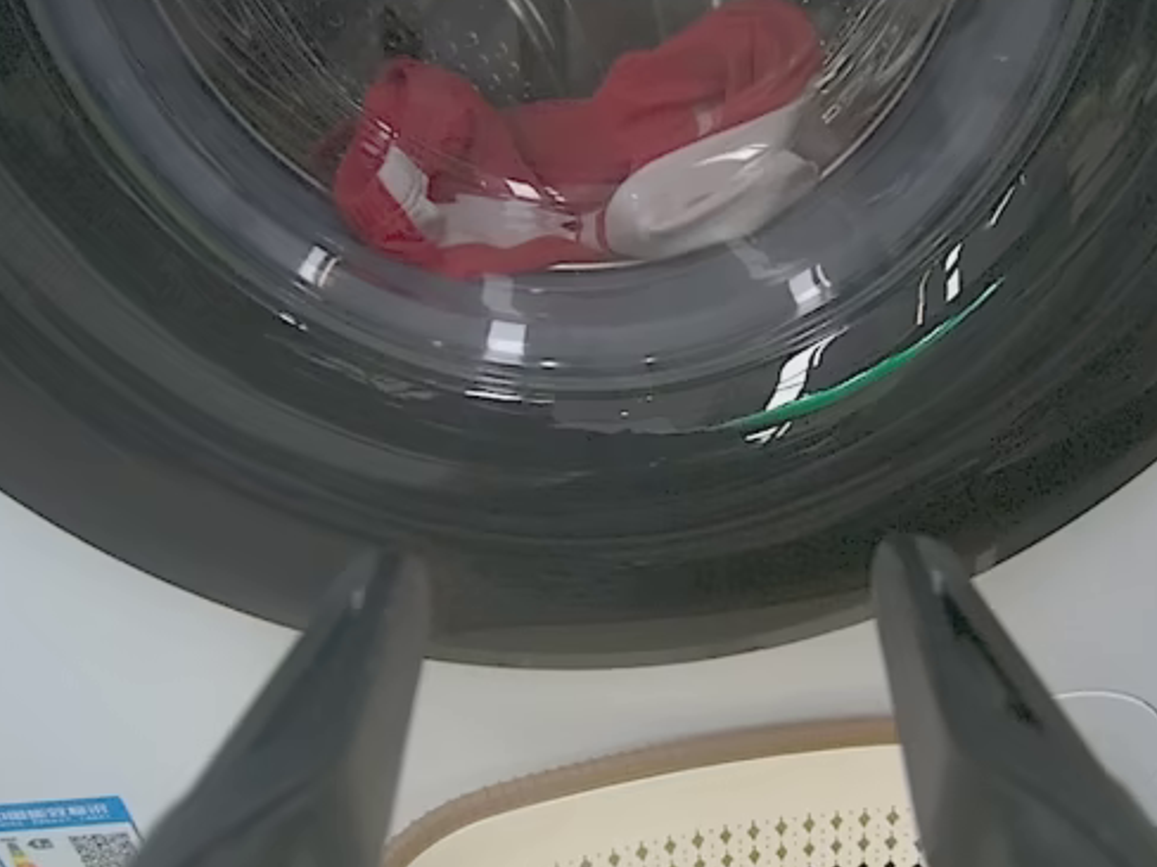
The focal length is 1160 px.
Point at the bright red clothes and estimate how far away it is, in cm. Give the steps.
Pixel: (691, 81)
Endpoints: (334, 187), (804, 111)
Apparent size = sqrt((804 - 334)**2 + (187 - 111)**2) = 476 px
Actual size ~ 17.3 cm
Distance = focal length * actual size / apparent size = 1160 * 17.3 / 476 = 42.2 cm
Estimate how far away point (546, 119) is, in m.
0.443
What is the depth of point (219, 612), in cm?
41.7
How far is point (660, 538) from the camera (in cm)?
37.0
